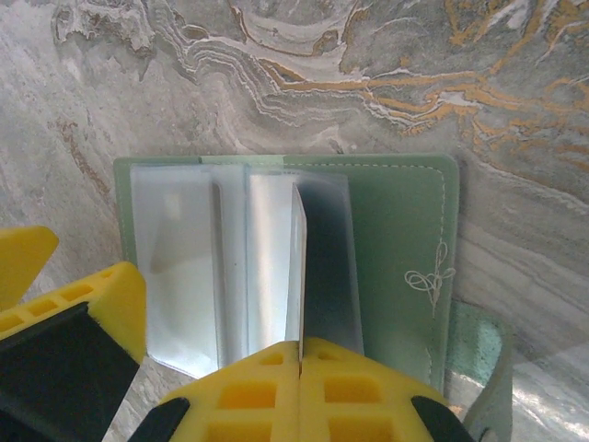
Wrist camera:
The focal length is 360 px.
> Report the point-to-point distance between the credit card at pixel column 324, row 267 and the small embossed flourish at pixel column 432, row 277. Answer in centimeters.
That's roughly 3.5 cm.
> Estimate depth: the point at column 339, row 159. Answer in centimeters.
Close to 11.8 cm.
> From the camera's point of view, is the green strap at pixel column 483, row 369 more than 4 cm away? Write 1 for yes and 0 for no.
1
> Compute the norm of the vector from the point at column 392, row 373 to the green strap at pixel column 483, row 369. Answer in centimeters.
The distance is about 4.7 cm.
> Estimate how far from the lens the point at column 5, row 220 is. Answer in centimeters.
30.4 cm or so.
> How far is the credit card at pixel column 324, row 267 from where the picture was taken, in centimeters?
The depth is 12.2 cm.
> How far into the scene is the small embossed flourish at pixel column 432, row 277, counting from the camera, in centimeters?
The small embossed flourish at pixel column 432, row 277 sits about 10.5 cm away.
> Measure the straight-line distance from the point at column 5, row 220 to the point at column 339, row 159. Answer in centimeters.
It comes to 32.3 cm.
